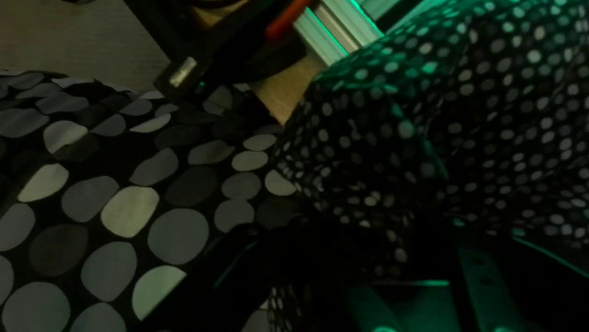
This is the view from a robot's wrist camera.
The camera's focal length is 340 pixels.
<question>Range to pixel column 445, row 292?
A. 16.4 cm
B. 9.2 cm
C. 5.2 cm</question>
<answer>B</answer>
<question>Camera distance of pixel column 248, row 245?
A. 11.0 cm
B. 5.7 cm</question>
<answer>A</answer>
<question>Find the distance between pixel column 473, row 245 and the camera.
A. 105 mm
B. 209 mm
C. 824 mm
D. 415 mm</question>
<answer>A</answer>
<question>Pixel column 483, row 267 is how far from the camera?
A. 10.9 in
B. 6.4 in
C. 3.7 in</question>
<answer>C</answer>
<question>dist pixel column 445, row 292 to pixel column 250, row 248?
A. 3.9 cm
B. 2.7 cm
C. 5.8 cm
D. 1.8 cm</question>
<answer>C</answer>
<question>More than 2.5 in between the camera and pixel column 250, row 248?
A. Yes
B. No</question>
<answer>A</answer>
